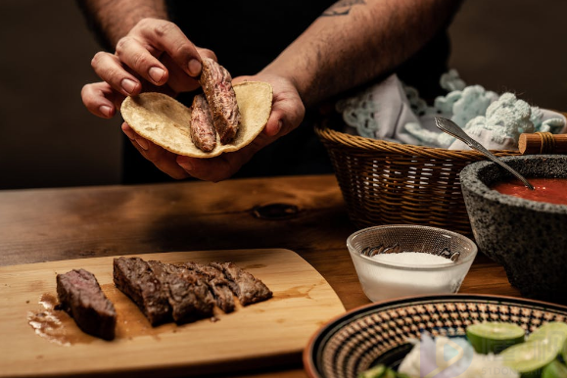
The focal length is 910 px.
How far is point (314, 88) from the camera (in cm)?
104.5
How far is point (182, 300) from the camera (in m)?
0.746
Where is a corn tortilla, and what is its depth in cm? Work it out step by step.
Location: (177, 118)
Endpoints: (128, 122), (269, 113)
Span in the image = √((269 - 128)² + (122 - 113)²) = 141 px
Physical span ≈ 13.9 cm
Depth = focal length × physical span / span in the image = 910 × 13.9 / 141 = 89.7 cm
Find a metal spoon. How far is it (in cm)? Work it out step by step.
Location: (476, 146)
Endpoints: (435, 118), (533, 186)
Span in the image = √((533 - 435)² + (186 - 118)²) = 119 px
Physical span ≈ 11.2 cm
Depth = focal length × physical span / span in the image = 910 × 11.2 / 119 = 85.6 cm
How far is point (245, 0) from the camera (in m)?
1.190
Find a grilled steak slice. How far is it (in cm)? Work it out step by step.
Location: (220, 99)
Endpoints: (209, 58), (231, 141)
Span in the image = √((231 - 209)² + (141 - 58)²) = 86 px
Physical span ≈ 8.4 cm
Depth = focal length × physical span / span in the image = 910 × 8.4 / 86 = 88.9 cm
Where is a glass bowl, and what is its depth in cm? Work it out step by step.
Location: (409, 260)
Endpoints: (353, 260), (472, 260)
Span in the image = 472 - 353 = 119 px
Physical span ≈ 10.4 cm
Depth = focal length × physical span / span in the image = 910 × 10.4 / 119 = 79.5 cm
